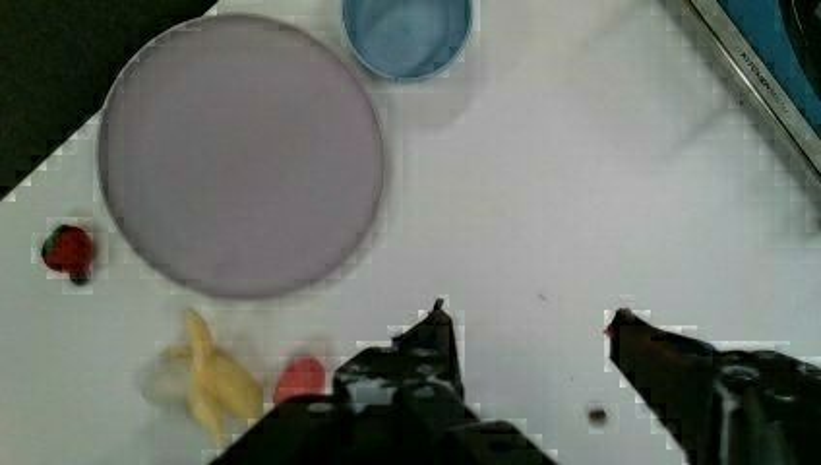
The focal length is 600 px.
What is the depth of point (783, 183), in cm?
53.2
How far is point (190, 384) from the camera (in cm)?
52.2
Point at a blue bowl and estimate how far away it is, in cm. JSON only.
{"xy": [407, 33], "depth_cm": 53.5}
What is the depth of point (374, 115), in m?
0.530
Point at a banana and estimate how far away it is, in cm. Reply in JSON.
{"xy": [208, 378], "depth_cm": 51.8}
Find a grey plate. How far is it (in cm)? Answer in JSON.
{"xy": [243, 150], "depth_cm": 52.5}
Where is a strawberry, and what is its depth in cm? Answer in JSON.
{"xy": [68, 250], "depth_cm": 52.4}
